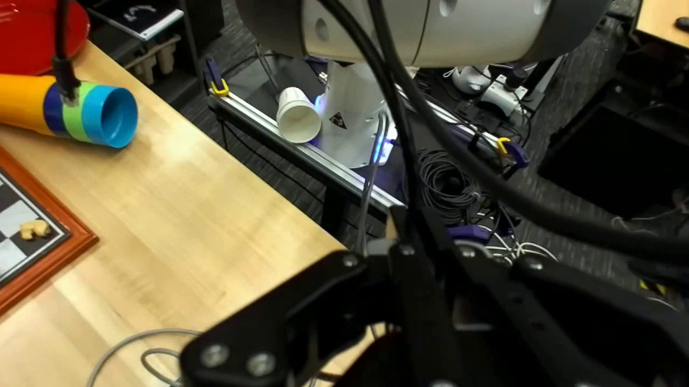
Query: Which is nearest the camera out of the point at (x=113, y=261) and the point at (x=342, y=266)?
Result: The point at (x=342, y=266)
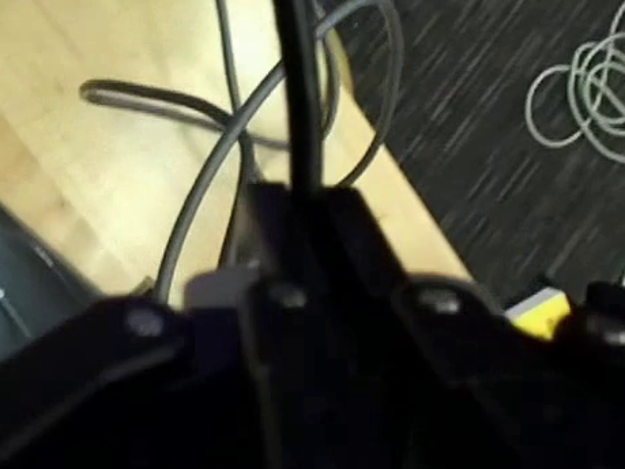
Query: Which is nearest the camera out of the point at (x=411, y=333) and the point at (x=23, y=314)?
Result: The point at (x=411, y=333)
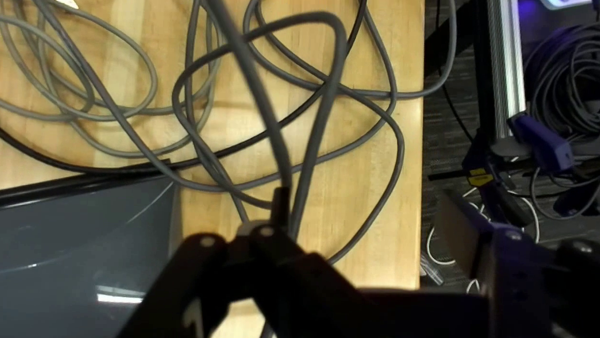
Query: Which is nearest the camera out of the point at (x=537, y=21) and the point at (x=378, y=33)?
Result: The point at (x=378, y=33)
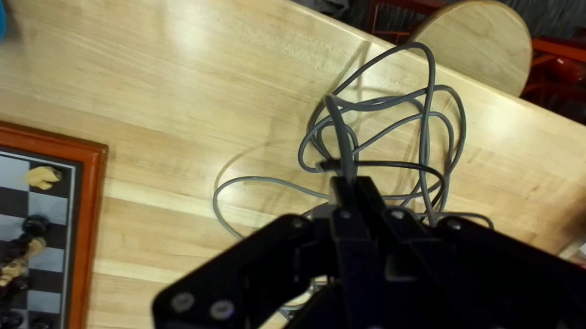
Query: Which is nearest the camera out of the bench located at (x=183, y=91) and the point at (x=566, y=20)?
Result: The bench located at (x=183, y=91)
